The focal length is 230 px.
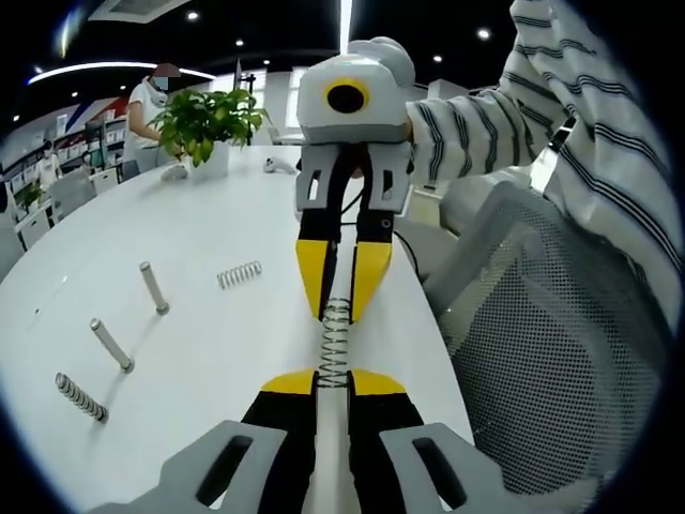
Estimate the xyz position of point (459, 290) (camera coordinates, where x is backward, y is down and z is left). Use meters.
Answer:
(-0.237, 0.029, -0.146)

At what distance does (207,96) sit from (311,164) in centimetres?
67.1

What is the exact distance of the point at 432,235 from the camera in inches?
42.24

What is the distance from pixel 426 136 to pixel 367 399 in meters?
0.246

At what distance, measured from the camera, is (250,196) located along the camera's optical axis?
1.606ft

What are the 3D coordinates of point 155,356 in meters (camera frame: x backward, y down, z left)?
(-0.141, 0.080, 0.160)

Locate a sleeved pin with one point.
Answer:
[81, 397]

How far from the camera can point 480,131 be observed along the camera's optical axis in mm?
202

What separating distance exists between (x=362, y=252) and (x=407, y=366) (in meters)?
0.113

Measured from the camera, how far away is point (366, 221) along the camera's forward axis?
135mm

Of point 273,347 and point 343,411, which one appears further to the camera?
point 273,347

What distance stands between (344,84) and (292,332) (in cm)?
19.6

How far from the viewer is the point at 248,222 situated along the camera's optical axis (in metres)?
0.371

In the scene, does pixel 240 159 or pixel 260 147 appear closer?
pixel 240 159

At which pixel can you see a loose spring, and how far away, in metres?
(238, 275), 0.246 metres

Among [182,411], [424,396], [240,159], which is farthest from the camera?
[240,159]

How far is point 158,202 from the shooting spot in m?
0.443

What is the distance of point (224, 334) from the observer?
0.178 metres

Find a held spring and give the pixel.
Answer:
(334, 344)

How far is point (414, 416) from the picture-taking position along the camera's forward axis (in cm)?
6.1
